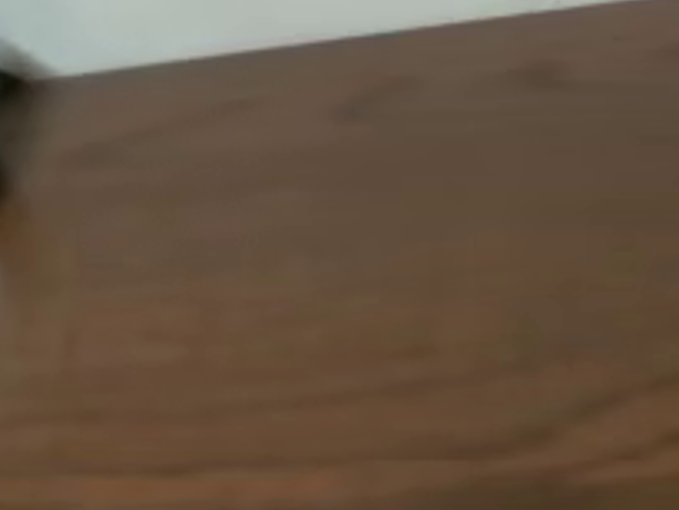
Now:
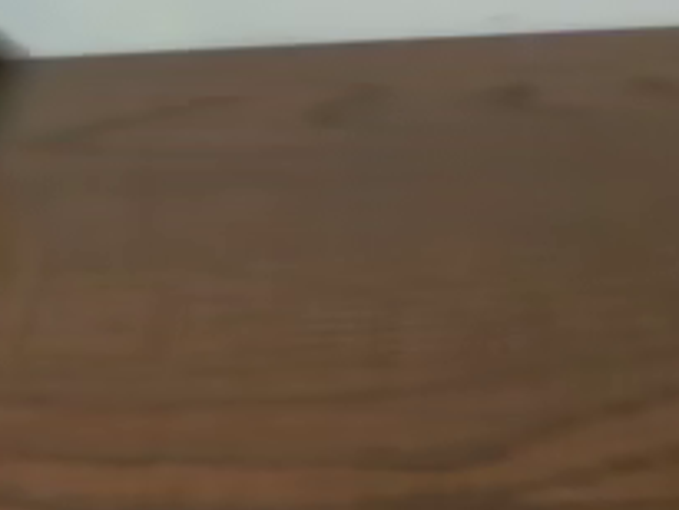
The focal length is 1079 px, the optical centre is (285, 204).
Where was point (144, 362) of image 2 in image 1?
[186, 370]
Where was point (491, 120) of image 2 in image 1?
[519, 101]
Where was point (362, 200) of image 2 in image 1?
[394, 192]
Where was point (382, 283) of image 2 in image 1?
[418, 273]
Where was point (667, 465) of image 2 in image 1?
out of view
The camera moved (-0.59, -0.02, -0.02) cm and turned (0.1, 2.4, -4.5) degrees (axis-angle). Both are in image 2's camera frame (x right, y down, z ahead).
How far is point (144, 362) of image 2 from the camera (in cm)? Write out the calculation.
Match in image 1: (186, 370)
Lens distortion: small
Corrected for the turn = (186, 370) rotated by (-0.1, -2.4, 4.5) degrees = (127, 363)
Disparity in x = 127 − 144 = -17 px
Pixels from centre = 127 − 285 = -158 px
Depth = (focal length × move right − pixels from centre × move ahead) / disparity = (1079 × (-0.59) − (-158) × (-0.02)) / (-17) = (-636.61 − 3.16) / (-17) = -639.77 / (-17) = 37.6 cm
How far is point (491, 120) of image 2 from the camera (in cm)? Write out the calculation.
Match in image 1: (519, 101)
Lens distortion: small
Corrected for the turn = (519, 101) rotated by (-0.1, -2.4, 4.5) degrees = (479, 120)
Disparity in x = 479 − 491 = -12 px
Pixels from centre = 479 − 285 = 194 px
Depth = (focal length × move right − pixels from centre × move ahead) / disparity = (1079 × (-0.59) − 194 × (-0.02)) / (-12) = (-636.61 − (-3.88)) / (-12) = -632.73 / (-12) = 52.7 cm
